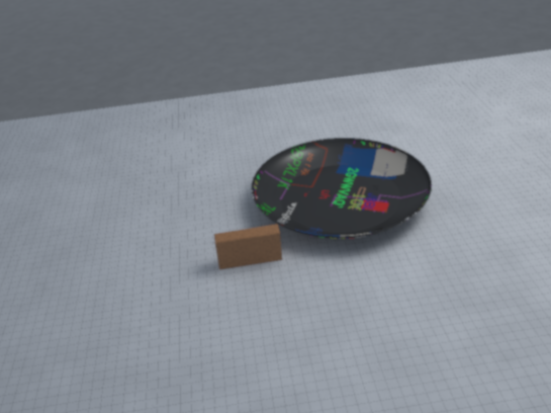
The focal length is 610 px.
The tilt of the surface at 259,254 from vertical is 0 degrees.
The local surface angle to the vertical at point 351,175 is 90 degrees.
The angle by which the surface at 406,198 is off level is 23 degrees.
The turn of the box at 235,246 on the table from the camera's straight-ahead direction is 85 degrees.
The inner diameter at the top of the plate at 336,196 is 8 inches.
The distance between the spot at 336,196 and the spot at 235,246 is 6 inches.
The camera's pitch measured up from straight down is 55 degrees.
